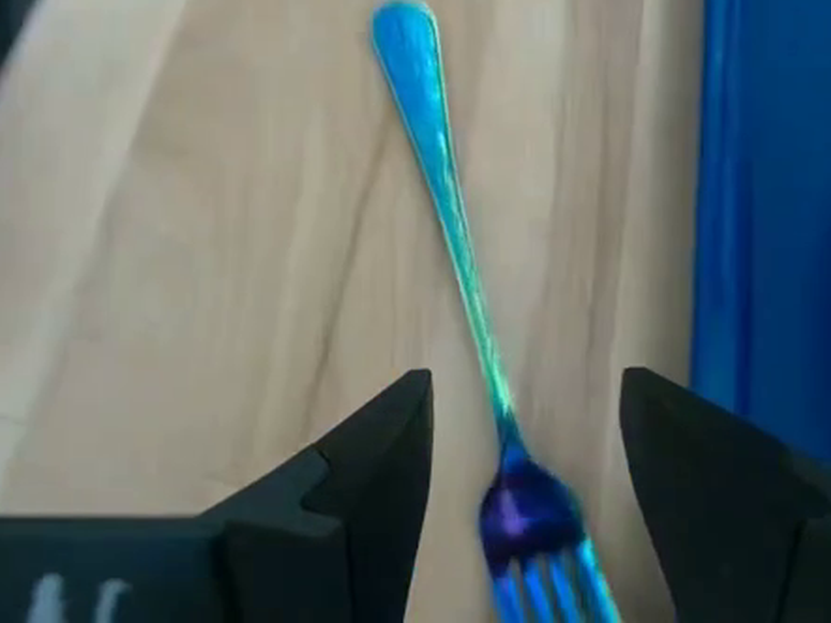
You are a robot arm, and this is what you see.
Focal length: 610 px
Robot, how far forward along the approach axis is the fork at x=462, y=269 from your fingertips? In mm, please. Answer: approximately 59 mm
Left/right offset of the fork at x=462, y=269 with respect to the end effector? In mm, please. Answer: 12 mm left
